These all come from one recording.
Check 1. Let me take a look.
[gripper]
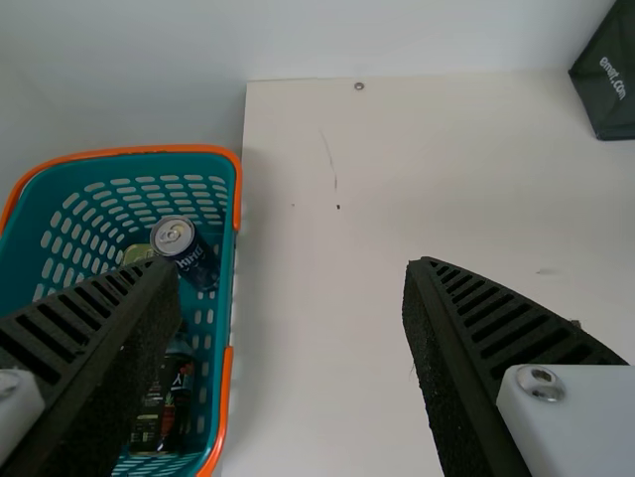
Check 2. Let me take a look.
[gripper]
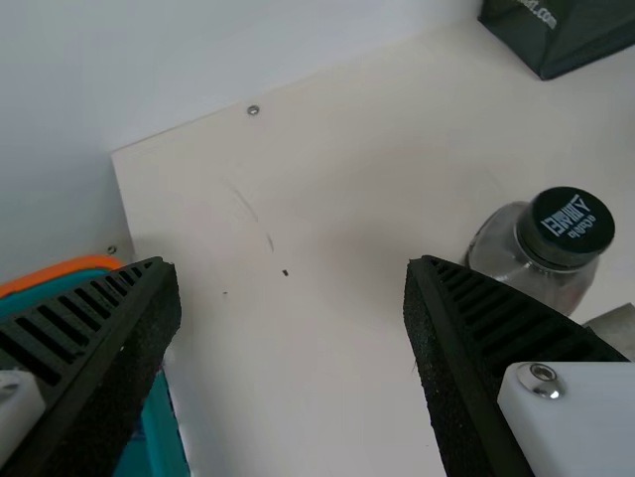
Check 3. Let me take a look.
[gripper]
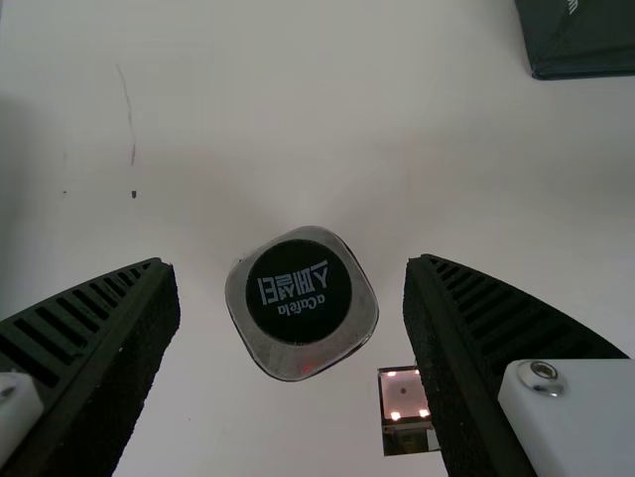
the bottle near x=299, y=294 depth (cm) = 13.9
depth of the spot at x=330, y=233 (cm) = 31.2
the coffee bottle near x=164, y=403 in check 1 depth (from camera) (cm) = 46.7
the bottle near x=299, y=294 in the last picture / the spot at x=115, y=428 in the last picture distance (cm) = 7.2
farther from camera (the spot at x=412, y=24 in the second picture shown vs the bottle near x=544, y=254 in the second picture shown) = spot at x=412, y=24 in the second picture shown
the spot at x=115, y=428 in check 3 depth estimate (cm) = 7.9
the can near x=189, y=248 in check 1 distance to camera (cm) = 46.7
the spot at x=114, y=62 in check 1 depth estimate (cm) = 54.6
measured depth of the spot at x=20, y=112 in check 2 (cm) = 36.5
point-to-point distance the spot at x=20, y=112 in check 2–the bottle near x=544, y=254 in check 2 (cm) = 44.9
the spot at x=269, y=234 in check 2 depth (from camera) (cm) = 38.0
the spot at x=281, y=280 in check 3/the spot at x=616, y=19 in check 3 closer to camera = spot at x=281, y=280 in check 3
